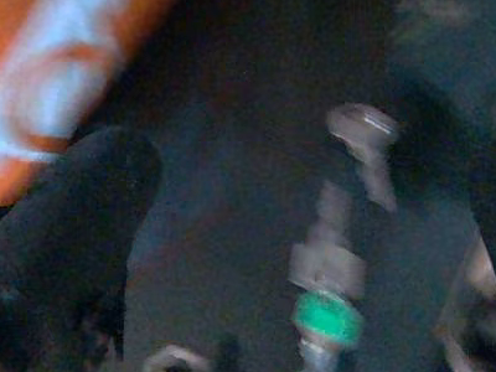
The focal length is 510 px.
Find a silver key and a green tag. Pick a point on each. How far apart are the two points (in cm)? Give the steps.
Silver key: pixel (366, 128), depth ≈ 26.6 cm
Green tag: pixel (324, 314), depth ≈ 21.7 cm
Difference in the image plane ≈ 8.4 cm
Depth difference = 26.6 − 21.7 = 4.9 cm
Straight-line distance = √(difference in the image plane² + depth difference²) = √(8.4² + 4.9²) = 9.7 cm
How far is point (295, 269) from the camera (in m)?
0.230
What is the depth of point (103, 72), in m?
0.242
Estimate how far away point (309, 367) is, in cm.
21.0
